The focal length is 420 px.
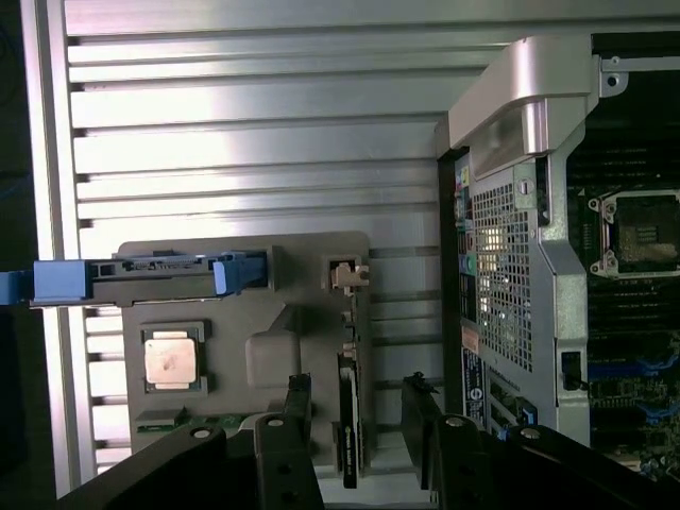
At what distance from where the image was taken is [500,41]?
1.199 ft

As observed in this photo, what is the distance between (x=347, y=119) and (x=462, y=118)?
0.381 feet

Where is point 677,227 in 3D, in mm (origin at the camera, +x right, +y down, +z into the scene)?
(292, -28, 357)

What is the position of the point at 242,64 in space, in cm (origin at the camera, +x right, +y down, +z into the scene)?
(-8.5, -17.2, 36.5)

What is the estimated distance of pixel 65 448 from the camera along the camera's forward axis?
374 millimetres

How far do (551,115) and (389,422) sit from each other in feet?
0.941

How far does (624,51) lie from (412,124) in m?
0.183

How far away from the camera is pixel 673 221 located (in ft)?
1.171

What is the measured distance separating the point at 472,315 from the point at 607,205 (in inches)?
6.10

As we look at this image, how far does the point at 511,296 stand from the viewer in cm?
25.7

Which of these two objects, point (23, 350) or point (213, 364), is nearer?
point (213, 364)

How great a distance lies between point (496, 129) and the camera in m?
0.259

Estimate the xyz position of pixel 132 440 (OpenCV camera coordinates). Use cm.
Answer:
(-18.2, 15.9, 36.5)

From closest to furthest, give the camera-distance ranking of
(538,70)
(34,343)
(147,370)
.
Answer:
(538,70) → (147,370) → (34,343)

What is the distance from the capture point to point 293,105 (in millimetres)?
367

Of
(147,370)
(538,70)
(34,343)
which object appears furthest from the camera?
(34,343)

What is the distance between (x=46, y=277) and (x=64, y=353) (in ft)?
0.678

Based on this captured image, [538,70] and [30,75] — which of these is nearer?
[538,70]

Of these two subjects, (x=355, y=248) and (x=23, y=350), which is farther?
(x=23, y=350)

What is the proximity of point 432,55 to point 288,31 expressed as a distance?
12.9cm

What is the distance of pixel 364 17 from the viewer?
1.194ft

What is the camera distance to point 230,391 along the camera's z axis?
36.9 cm

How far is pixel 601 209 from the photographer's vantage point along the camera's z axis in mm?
355
